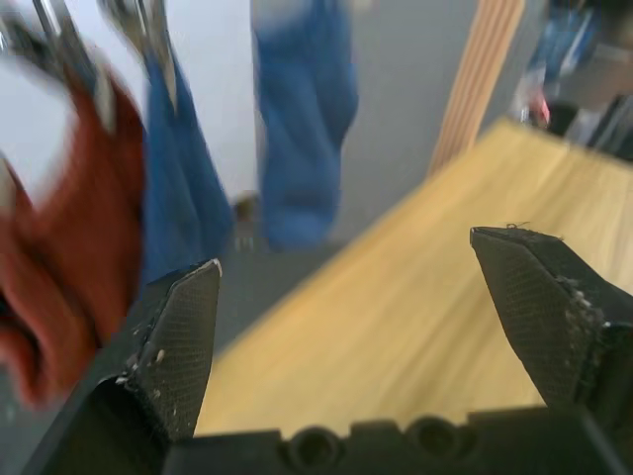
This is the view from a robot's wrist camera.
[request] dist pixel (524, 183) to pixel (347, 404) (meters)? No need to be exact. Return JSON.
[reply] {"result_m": 0.33}
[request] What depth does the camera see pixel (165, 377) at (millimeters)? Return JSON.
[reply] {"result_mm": 68}
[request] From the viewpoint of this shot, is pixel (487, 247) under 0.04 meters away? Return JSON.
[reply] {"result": false}
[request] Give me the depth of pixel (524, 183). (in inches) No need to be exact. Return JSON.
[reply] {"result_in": 18}
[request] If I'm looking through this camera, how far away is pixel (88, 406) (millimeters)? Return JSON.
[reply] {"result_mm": 59}
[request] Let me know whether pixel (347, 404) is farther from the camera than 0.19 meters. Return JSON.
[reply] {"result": true}
